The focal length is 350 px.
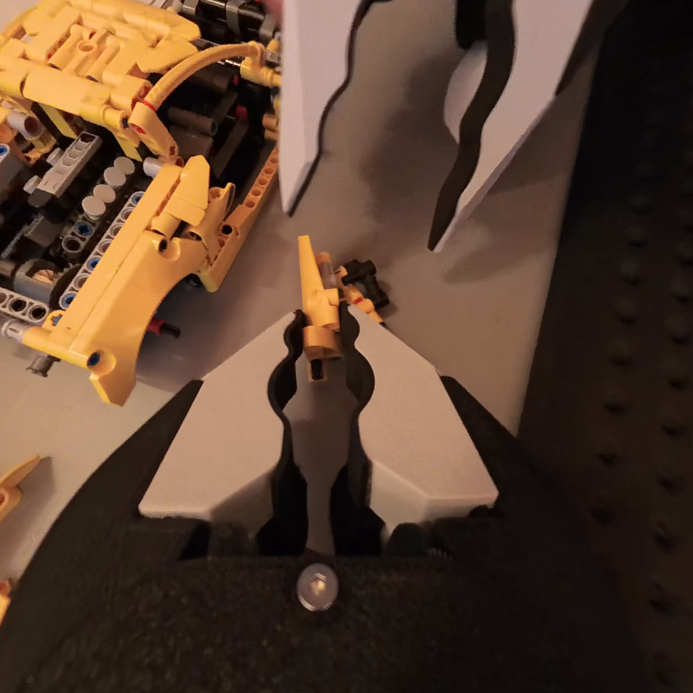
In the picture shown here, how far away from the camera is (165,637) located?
4.4 centimetres

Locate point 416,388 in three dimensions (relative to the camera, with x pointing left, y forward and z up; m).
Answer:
(-0.018, 0.093, -0.011)

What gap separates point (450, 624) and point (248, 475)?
0.134 ft

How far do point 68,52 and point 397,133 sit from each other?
0.539ft

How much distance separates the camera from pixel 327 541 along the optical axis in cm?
14.5

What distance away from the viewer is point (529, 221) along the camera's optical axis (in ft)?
0.67

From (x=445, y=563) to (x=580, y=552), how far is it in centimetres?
2.5

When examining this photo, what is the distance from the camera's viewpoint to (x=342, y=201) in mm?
197

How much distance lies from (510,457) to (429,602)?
0.04 metres

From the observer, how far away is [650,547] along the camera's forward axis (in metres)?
0.14

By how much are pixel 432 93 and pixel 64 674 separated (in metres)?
0.29

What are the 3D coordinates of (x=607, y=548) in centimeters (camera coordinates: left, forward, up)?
(-9.6, 13.7, -7.5)

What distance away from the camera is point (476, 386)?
6.75 inches

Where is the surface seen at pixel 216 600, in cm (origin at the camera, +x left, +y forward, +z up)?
(1.8, 4.8, -3.5)

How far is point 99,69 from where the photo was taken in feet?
0.41

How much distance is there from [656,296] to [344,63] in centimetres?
17.1

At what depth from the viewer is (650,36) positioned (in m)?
0.23

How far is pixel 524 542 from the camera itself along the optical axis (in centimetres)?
6.1
